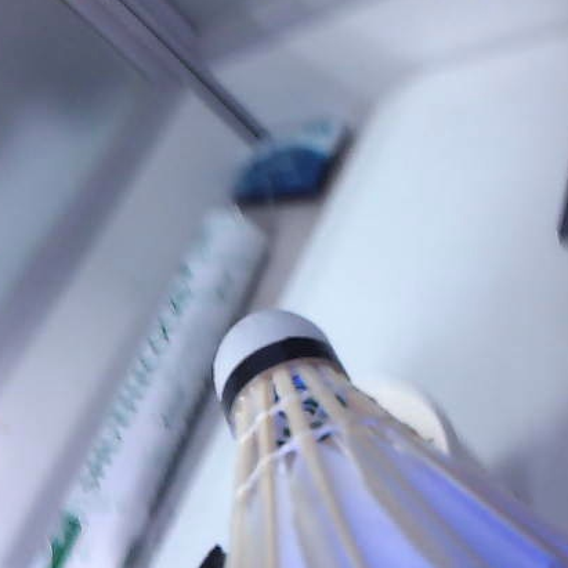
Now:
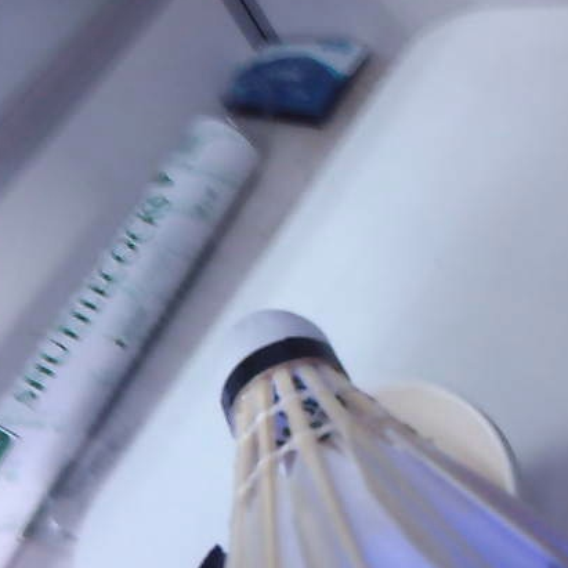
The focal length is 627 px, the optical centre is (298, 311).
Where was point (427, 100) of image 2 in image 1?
[394, 158]
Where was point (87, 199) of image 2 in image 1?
[125, 303]
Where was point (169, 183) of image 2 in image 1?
[190, 276]
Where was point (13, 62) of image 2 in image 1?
[46, 200]
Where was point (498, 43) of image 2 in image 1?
[446, 98]
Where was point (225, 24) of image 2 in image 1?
[222, 132]
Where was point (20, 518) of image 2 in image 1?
out of view
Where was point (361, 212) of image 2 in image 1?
[351, 263]
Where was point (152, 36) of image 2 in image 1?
[160, 155]
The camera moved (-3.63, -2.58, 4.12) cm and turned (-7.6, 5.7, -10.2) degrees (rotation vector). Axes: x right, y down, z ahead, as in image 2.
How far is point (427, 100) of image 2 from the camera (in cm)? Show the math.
Same point in image 1: (394, 158)
Lens distortion: small
Corrected for the turn = (394, 158) rotated by (7.6, -5.7, 10.2) degrees = (367, 84)
Parallax in x = 367 - 427 = -60 px
Pixels from centre = 367 - 298 = 69 px
Depth = (focal length * move right - pixels from centre * move ahead) / parallax = (627 * (-3.63) - 69 * 4.12) / (-60) = (-2276.01 - 284.28) / (-60) = -2560.29 / (-60) = 42.7 cm
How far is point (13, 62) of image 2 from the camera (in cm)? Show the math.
Same point in image 1: (46, 200)
Lens distortion: small
Corrected for the turn = (46, 200) rotated by (7.6, -5.7, 10.2) degrees = (-7, 51)
Parallax in x = -7 - 13 = -20 px
Pixels from centre = -7 - 298 = -305 px
Depth = (focal length * move right - pixels from centre * move ahead) / parallax = (627 * (-3.63) - (-305) * 4.12) / (-20) = (-2276.01 - (-1256.6)) / (-20) = -1019.41 / (-20) = 51.0 cm
